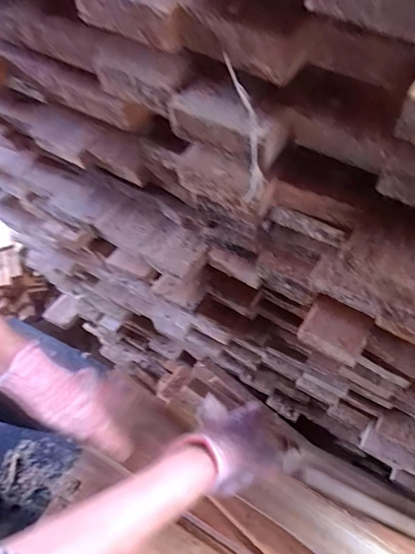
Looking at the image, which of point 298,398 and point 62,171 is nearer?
point 62,171

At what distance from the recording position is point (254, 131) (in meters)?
0.212

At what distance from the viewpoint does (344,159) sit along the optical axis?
22.3 centimetres

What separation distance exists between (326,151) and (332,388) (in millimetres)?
347

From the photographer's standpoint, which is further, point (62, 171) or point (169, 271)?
point (62, 171)

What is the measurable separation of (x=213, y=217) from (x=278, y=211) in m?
0.074

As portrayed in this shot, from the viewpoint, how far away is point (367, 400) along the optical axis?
0.476m

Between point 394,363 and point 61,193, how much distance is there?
41.0 cm

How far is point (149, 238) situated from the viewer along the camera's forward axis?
43.8 cm

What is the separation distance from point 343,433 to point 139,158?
0.522 metres

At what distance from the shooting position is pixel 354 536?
0.460 metres

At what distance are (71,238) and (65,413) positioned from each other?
307 mm

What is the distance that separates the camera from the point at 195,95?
23.7cm

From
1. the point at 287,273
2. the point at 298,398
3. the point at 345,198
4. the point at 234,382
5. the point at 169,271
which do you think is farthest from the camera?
the point at 234,382

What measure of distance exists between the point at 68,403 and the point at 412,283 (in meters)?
0.314

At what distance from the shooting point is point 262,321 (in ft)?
1.556

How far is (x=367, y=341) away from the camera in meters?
0.341

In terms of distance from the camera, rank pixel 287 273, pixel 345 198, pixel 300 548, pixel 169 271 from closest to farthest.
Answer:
pixel 345 198 < pixel 287 273 < pixel 169 271 < pixel 300 548

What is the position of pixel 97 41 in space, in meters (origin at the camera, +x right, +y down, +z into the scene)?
(-0.060, -0.136, 0.269)

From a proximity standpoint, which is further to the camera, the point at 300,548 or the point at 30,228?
the point at 30,228

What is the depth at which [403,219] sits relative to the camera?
0.714 feet

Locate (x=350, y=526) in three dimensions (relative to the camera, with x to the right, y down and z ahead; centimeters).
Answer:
(20.2, 35.3, 46.6)

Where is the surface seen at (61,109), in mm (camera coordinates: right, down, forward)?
(-128, -149, 416)
